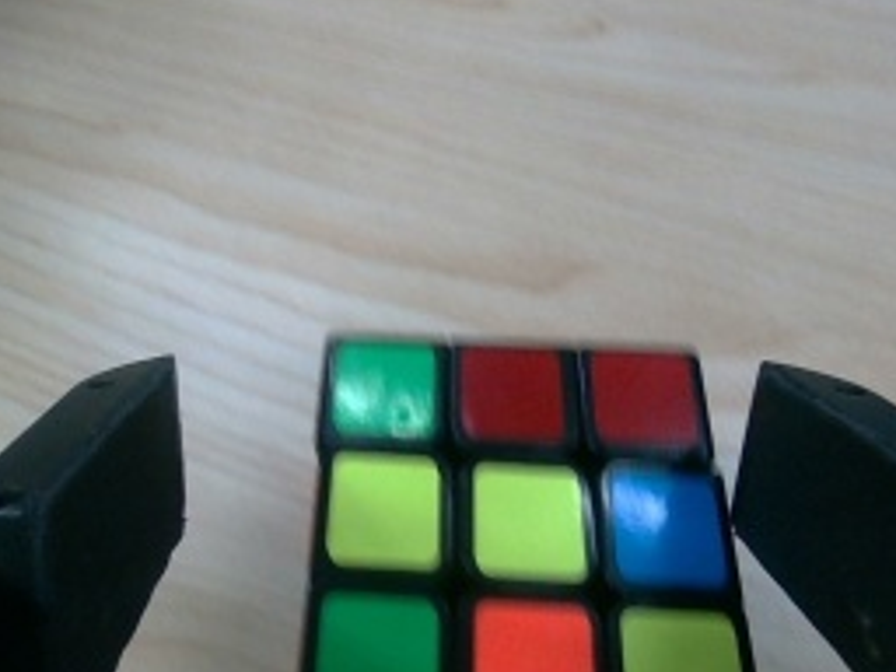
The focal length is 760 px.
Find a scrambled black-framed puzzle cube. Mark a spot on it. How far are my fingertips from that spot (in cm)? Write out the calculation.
Where the fingertips would meet: at (443, 429), depth ~ 11.2 cm
Scrambled black-framed puzzle cube: at (526, 624), depth ~ 9.2 cm
Forward = object depth - fingertip depth = 9.2 - 11.2 = -2.0 cm
Right of the fingertips ~ 0.9 cm
Down from the fingertips ~ 2.2 cm
Distance = sqrt(forward**2 + right**2 + down**2) = sqrt((-2.0)**2 + 0.9**2 + 2.2**2) = 3.1 cm
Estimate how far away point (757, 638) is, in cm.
14.8
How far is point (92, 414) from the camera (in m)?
0.082
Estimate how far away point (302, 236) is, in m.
0.196
